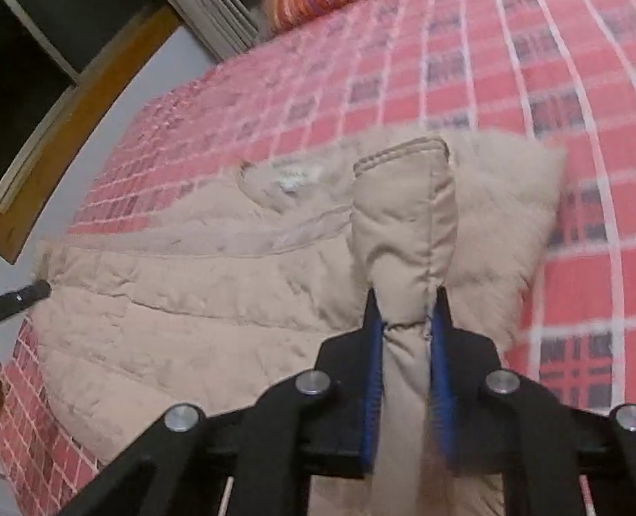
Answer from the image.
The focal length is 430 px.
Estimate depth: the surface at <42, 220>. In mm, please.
1610 mm
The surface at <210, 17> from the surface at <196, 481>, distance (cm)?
249.1 cm
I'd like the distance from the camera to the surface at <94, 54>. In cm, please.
182.4 cm
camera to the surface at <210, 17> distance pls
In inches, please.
81.4 in
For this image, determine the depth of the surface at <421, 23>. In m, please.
0.495 m
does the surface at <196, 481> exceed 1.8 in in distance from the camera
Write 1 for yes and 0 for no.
1
